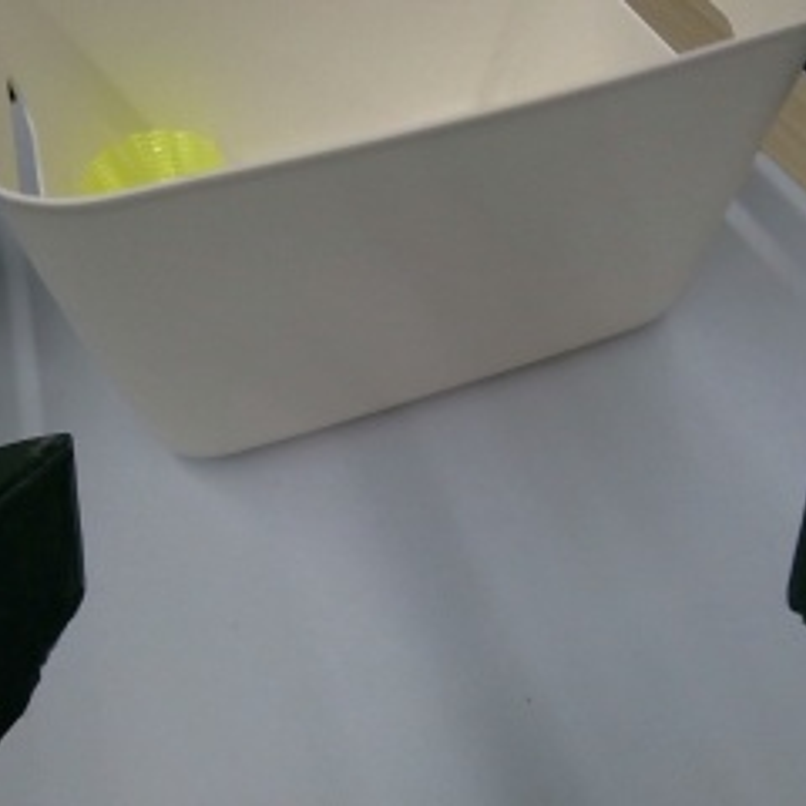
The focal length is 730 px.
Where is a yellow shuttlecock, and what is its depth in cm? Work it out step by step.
Location: (156, 156)
Opposite edges: (85, 170), (214, 144)
Span in the image = √((214 − 85)² + (170 − 144)²) = 132 px
Actual span ≈ 5.6 cm
Depth = focal length × actual span / span in the image = 730 × 5.6 / 132 = 31.0 cm
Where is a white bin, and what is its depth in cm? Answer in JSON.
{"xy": [455, 216], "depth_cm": 21.0}
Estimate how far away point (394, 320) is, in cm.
24.5
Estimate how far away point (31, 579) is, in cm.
7.7
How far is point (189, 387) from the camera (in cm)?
24.5
